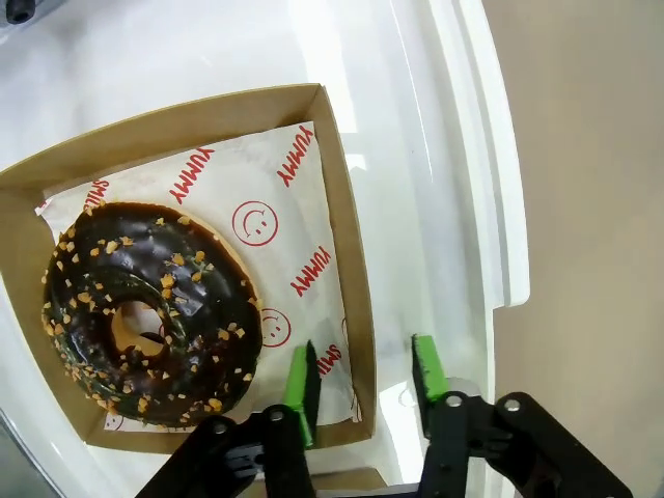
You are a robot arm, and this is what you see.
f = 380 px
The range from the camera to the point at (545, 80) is 13.3 centimetres.
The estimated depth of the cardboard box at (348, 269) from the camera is 13.3 centimetres.
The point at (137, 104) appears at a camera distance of 12.0 centimetres.
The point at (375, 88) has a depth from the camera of 12.4 centimetres.
